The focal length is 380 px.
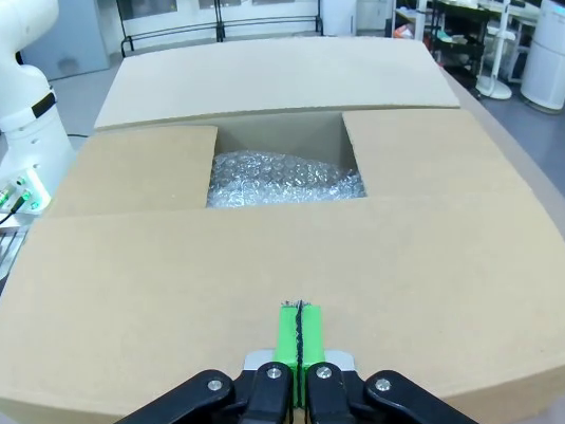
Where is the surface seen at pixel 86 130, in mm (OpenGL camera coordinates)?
(-1378, 579, -2416)

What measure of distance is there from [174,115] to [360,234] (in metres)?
0.205

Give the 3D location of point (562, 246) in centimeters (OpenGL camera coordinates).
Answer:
(17.0, -2.0, -18.9)

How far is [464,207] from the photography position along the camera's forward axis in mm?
215

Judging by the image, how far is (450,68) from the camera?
256.3 centimetres

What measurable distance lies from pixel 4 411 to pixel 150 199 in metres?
0.166

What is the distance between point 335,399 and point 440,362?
0.266ft

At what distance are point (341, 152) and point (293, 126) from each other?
5.2 centimetres

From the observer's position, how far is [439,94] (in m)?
0.326

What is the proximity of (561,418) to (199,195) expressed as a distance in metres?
0.315

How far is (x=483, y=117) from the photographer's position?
52.7 centimetres

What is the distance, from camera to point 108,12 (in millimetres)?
3334

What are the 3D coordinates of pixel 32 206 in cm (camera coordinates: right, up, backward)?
(-46.0, 1.2, -60.1)

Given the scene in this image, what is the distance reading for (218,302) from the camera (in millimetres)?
166

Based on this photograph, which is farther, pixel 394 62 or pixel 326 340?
pixel 394 62

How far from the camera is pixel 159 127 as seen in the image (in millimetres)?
322

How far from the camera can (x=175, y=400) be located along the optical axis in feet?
0.292

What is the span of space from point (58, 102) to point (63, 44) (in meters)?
0.794

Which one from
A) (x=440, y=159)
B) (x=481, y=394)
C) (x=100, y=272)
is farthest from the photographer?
(x=440, y=159)

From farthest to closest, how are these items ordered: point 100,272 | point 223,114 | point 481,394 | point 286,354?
point 223,114, point 100,272, point 481,394, point 286,354

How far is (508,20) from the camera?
7.954 feet

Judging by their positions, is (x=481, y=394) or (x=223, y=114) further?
(x=223, y=114)

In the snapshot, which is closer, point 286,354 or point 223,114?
point 286,354
